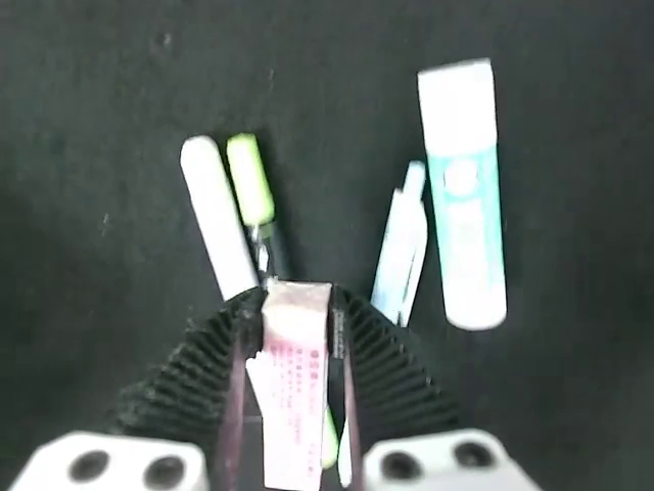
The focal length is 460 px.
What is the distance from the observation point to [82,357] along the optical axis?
0.199 m

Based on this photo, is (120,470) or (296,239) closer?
(120,470)

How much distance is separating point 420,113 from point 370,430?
10.2 cm

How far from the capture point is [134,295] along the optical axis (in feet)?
0.606

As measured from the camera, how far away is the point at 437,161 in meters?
0.148

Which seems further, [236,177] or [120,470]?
[236,177]

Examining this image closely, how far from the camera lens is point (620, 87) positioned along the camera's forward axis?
14.3 cm

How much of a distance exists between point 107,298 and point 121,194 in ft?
0.150

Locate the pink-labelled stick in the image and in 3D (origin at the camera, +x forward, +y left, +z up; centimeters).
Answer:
[297,410], at (13.2, 0.7, -4.8)

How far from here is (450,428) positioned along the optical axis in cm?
8.5

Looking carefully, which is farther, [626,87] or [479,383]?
[479,383]

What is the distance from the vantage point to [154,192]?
0.166m

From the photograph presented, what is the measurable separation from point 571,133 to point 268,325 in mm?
114

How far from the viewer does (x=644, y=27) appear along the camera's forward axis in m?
0.135

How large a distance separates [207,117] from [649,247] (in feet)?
0.527

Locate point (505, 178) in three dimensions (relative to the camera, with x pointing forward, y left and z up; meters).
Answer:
(0.158, -0.063, 0.021)

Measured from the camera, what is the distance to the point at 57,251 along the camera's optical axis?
0.178 metres

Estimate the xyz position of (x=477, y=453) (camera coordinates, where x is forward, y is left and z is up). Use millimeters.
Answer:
(77, -26, -35)
